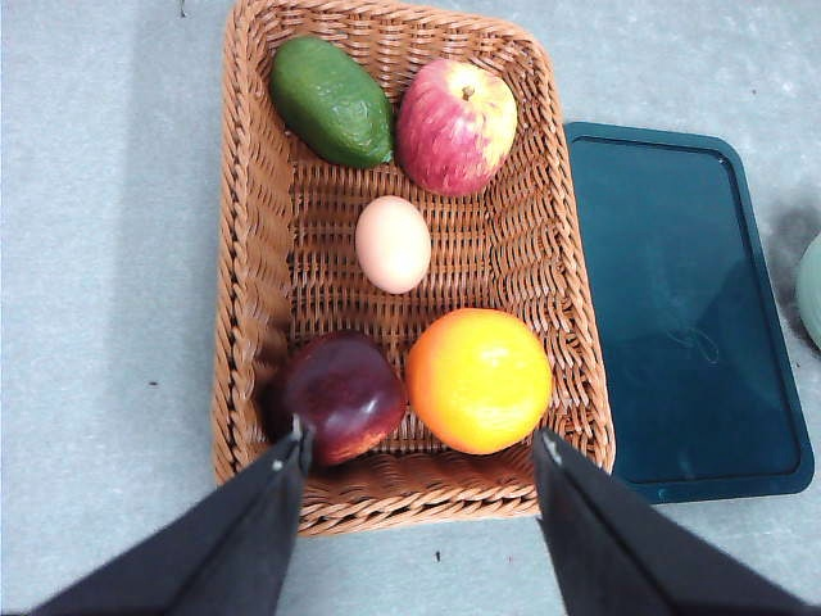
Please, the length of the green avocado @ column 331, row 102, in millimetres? 87
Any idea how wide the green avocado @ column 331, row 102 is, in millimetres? 54
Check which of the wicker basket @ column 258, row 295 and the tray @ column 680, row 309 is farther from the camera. tray
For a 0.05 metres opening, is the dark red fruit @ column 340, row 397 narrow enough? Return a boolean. False
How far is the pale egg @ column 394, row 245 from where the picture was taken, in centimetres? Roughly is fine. 32
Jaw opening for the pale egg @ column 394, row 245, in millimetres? 42
